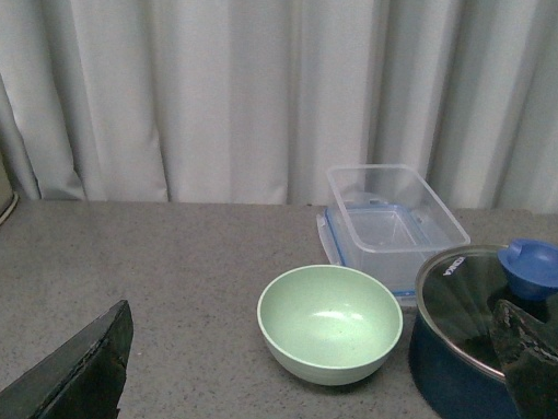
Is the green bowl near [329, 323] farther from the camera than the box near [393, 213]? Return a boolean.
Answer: False
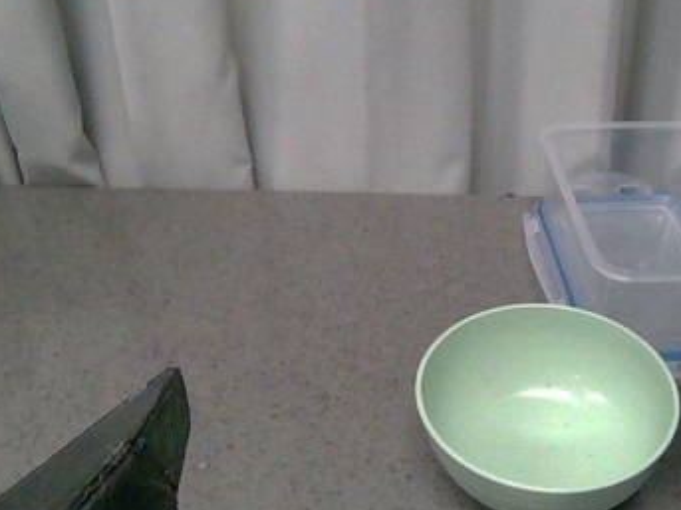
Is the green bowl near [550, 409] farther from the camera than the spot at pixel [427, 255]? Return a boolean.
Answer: False
